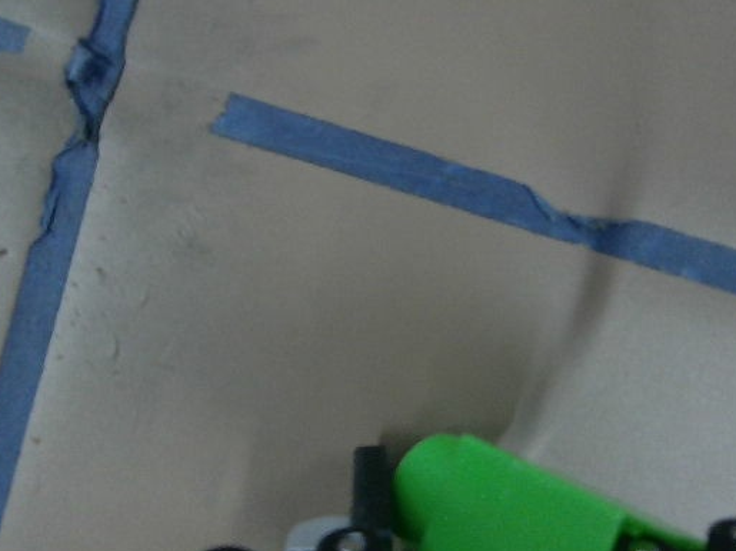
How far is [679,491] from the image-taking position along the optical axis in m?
0.163

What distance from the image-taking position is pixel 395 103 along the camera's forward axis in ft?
0.493

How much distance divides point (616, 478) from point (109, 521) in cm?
12.4

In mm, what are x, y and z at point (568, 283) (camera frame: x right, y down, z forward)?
(47, 2, 156)

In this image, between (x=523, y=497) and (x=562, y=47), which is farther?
(x=562, y=47)

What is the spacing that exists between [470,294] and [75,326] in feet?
0.308

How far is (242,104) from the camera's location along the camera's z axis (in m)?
0.150

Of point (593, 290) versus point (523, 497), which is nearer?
point (523, 497)

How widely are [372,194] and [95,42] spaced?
2.81 inches

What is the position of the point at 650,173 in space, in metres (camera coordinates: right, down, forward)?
(0.066, -0.024, 0.153)

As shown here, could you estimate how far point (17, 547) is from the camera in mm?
165

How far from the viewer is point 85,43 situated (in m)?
0.148

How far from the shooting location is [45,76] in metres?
0.149

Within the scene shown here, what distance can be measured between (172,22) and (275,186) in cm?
4.3

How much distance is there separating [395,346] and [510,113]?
0.060 m

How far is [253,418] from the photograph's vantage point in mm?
161

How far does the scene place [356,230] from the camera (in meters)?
0.154

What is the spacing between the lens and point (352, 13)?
0.483 ft

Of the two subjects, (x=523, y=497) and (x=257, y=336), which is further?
(x=257, y=336)

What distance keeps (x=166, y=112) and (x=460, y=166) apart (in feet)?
0.225

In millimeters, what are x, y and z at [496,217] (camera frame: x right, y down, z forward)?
(30, -13, 154)
